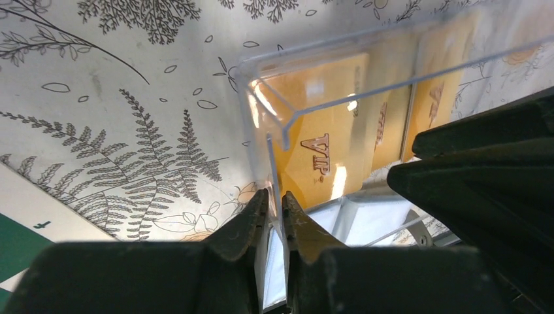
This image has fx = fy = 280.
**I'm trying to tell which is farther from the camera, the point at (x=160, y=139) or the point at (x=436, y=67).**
the point at (x=436, y=67)

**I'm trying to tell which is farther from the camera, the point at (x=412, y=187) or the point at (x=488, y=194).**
the point at (x=412, y=187)

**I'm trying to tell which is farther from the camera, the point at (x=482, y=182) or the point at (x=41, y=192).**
the point at (x=41, y=192)

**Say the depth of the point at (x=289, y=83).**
~0.128 metres

